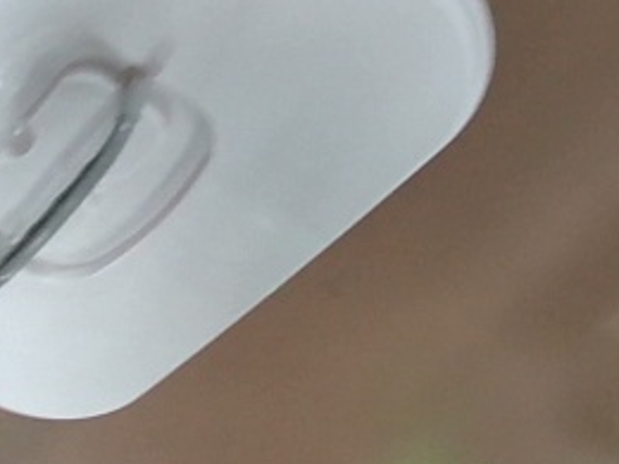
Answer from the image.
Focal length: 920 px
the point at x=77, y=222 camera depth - 39 cm
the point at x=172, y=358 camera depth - 47 cm
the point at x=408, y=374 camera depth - 73 cm
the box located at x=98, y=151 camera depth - 36 cm
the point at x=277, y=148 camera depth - 37 cm
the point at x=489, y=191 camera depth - 61 cm
